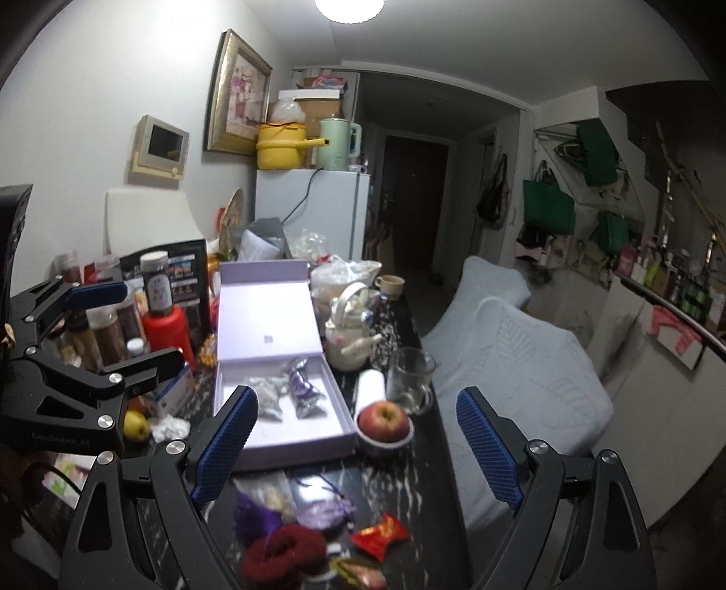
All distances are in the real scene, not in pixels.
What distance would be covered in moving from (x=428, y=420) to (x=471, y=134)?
3.418 m

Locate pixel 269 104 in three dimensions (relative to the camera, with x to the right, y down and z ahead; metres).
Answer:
(-0.451, -1.055, 1.103)

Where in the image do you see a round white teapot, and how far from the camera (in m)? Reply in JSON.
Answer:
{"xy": [349, 336], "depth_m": 0.578}

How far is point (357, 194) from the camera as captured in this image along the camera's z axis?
1140 millimetres

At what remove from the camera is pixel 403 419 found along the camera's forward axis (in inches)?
16.01

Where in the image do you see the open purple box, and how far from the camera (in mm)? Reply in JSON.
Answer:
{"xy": [291, 430], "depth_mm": 450}

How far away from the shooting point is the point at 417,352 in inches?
21.07

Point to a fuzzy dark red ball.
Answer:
(282,552)

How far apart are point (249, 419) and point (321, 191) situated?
46.23 inches

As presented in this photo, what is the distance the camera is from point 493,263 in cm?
211.4

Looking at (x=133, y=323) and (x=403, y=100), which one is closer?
(x=133, y=323)

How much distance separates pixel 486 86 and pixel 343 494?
2250mm

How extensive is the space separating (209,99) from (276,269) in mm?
717

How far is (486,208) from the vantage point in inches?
81.35

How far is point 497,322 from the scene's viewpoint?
0.596 m

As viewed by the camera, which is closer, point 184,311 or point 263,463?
point 263,463

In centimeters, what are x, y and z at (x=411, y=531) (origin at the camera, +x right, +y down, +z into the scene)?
(7.6, 31.0, 29.6)

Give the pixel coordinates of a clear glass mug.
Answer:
[411, 377]

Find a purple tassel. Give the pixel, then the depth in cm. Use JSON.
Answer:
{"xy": [255, 516], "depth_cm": 26.6}

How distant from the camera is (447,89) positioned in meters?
1.536

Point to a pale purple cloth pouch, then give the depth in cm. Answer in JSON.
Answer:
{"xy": [323, 516], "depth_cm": 27.7}

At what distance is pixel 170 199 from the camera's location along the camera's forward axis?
651 millimetres

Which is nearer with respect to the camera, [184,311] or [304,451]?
[304,451]
